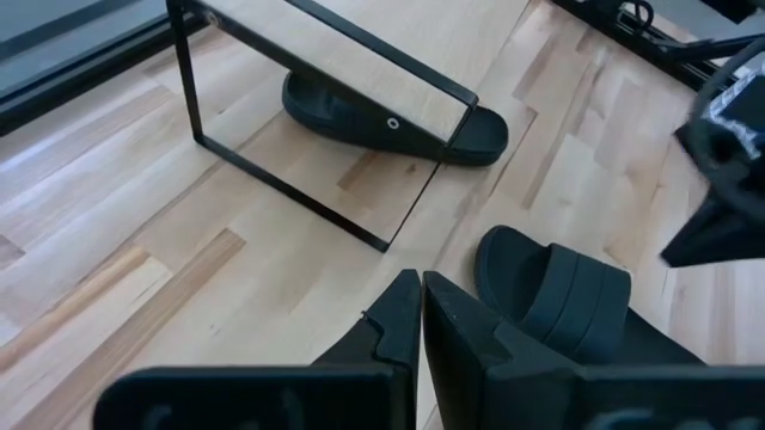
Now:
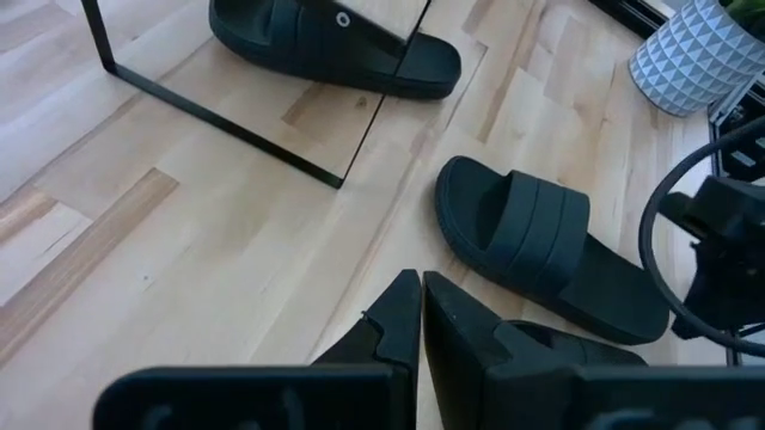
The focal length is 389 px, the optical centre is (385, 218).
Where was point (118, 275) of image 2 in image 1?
[190, 322]
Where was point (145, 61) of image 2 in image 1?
[227, 133]
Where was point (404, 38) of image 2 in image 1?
[446, 140]
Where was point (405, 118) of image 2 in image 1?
[451, 184]
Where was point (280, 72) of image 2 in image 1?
[339, 141]
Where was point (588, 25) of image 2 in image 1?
[646, 87]
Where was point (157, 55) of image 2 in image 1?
[237, 127]
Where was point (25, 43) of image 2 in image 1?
[139, 120]
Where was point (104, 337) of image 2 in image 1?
hidden
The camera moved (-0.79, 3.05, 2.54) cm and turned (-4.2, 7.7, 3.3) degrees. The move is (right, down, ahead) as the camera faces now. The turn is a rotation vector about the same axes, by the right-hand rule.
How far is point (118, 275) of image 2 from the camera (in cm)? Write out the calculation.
In image 1: (190, 322)
Lens distortion: small
With the camera's turn undone = (190, 322) rotated by (4.2, -7.7, -3.3) degrees = (130, 312)
Parallax in y = 312 − 275 = 37 px
Pixels from centre = 312 − 218 = 94 px
Depth = (focal length × move down − pixels from centre × move ahead) / parallax = (389 × 3.05 − 94 × 2.54) / 37 = (1186.45 − 238.76) / 37 = 947.69 / 37 = 25.6 cm
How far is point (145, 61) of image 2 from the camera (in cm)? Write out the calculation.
In image 1: (227, 133)
Lens distortion: small
With the camera's turn undone = (227, 133) rotated by (4.2, -7.7, -3.3) degrees = (152, 107)
Parallax in y = 107 − 61 = 46 px
Pixels from centre = 107 − 218 = -111 px
Depth = (focal length × move down − pixels from centre × move ahead) / parallax = (389 × 3.05 − (-111) × 2.54) / 46 = (1186.45 − (-281.94)) / 46 = 1468.39 / 46 = 31.9 cm
